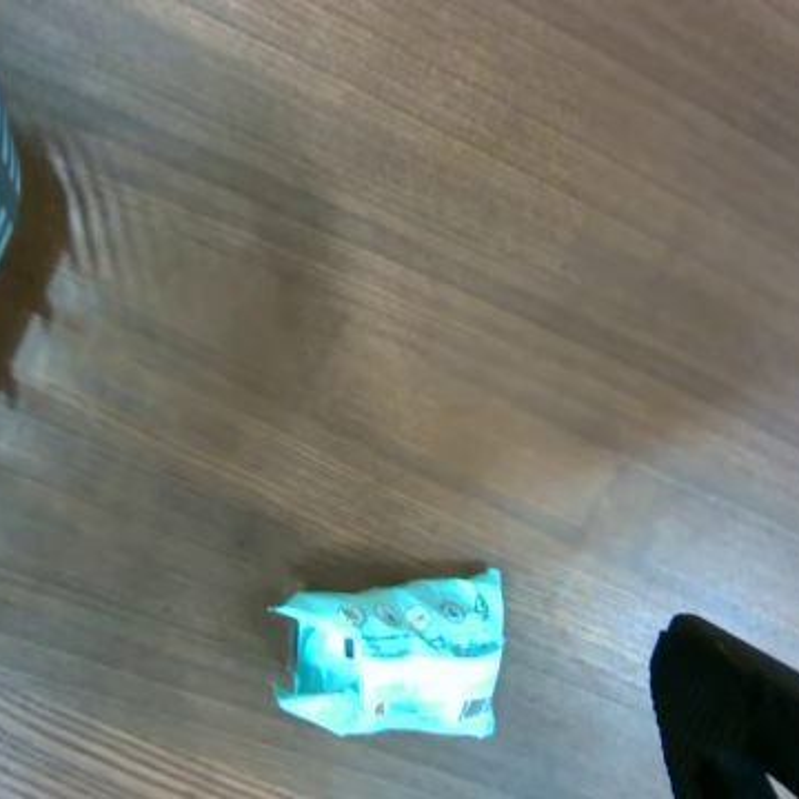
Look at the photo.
Input: Along the gripper's axis, how far is the teal packet ahead of the jaws?
Output: Along the gripper's pointing direction, the teal packet lies ahead of the fingertips by 164 millimeters.
Input: The teal packet sits on which side of the fingers, left or right?
Output: Compared with the jaws, the teal packet is off to the right.
